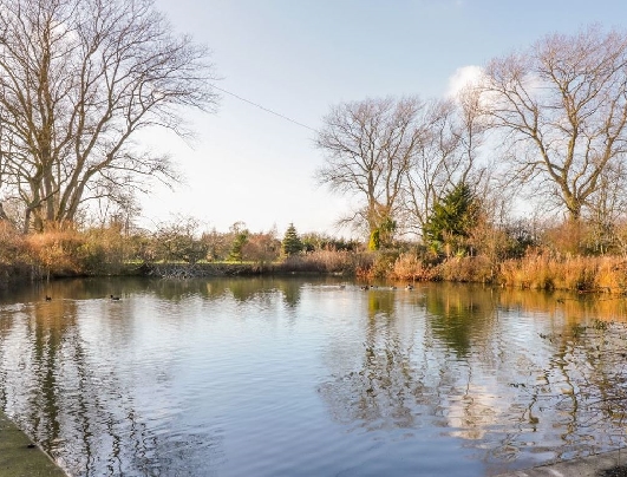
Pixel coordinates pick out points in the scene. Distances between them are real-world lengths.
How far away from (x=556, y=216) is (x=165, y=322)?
21532 mm

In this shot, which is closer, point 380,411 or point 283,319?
point 380,411

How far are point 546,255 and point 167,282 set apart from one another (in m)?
18.7

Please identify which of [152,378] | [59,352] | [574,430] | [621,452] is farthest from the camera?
[59,352]

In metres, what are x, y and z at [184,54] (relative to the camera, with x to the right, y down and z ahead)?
(-6.24, -8.95, 29.31)

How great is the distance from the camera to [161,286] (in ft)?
90.2

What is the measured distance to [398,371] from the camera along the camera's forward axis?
29.7ft

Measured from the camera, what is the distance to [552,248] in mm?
26136

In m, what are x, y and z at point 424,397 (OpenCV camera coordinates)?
(1.50, 2.14, 7.48)

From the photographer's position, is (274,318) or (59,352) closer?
(59,352)

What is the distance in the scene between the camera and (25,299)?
1963 cm

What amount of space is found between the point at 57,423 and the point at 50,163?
2314 cm

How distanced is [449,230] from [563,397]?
25760 mm

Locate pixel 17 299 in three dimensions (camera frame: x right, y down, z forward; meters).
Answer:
(-9.80, 2.06, 19.66)

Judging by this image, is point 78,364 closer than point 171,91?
Yes

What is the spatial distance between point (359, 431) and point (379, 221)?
32.1 m

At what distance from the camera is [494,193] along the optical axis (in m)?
30.6

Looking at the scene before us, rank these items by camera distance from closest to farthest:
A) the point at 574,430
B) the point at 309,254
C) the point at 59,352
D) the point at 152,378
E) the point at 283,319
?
the point at 574,430 → the point at 152,378 → the point at 59,352 → the point at 283,319 → the point at 309,254

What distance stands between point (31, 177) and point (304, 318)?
712 inches

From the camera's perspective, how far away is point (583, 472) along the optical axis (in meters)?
4.02

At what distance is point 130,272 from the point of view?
111 feet

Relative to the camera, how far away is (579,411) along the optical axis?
666 centimetres

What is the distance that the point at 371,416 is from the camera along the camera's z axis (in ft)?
22.3
